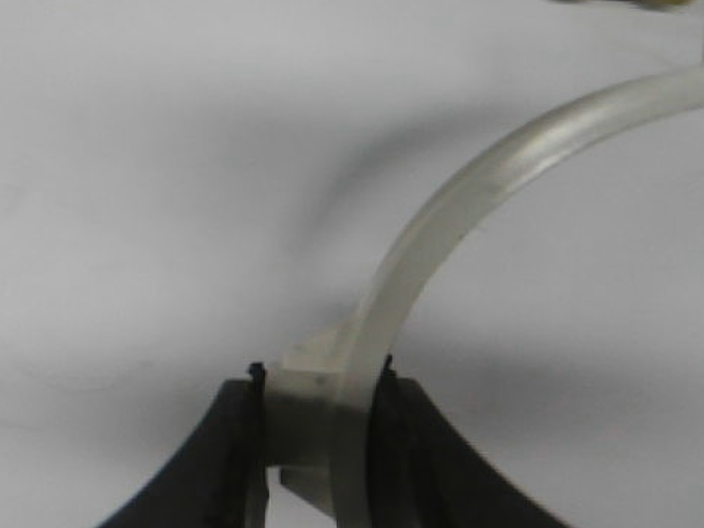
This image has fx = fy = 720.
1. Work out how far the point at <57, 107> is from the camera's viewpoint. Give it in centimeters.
approx. 18.7 centimeters
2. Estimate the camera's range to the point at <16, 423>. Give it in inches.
approx. 7.7 inches
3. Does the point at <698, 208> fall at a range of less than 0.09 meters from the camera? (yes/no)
no
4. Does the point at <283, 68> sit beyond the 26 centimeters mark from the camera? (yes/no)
no
